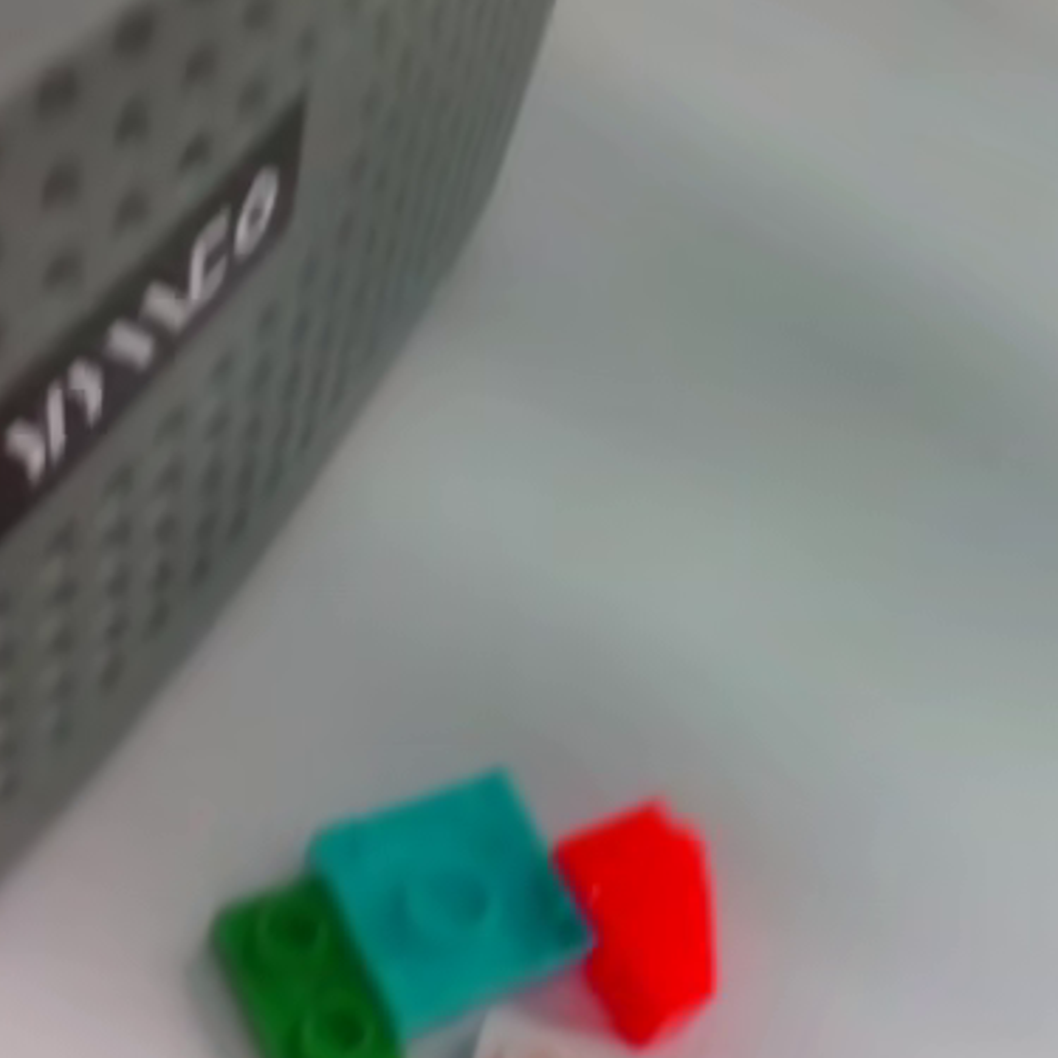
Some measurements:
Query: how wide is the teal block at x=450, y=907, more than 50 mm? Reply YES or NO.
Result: NO
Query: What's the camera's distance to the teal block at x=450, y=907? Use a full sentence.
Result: The camera is separated from the teal block at x=450, y=907 by 243 mm.
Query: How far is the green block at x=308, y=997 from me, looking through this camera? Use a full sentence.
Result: The green block at x=308, y=997 sits 230 mm from the camera.
